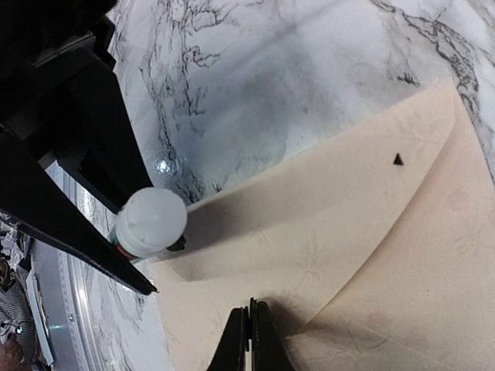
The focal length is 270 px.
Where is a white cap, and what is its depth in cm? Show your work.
Position in the image: (151, 220)
Endpoints: (126, 204), (176, 241)
Apparent size = √((176 - 126)² + (241 - 204)²) = 62 px
Real size ≈ 1.7 cm
Distance from the camera = focal length × real size / apparent size = 270 × 1.7 / 62 = 7.4 cm
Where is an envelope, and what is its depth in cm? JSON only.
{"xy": [366, 250], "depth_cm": 7.4}
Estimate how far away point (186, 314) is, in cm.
12.2
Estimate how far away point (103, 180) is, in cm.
11.0
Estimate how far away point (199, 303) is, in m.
0.12
